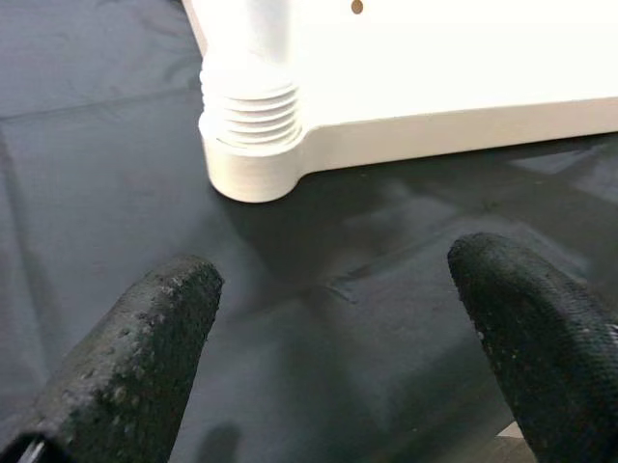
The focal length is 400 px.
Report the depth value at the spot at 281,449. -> 141 millimetres
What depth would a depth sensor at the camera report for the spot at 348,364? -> 164 millimetres
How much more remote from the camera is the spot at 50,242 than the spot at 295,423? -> 33 millimetres
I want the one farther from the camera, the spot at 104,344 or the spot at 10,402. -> the spot at 10,402
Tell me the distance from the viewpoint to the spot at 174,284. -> 80 millimetres
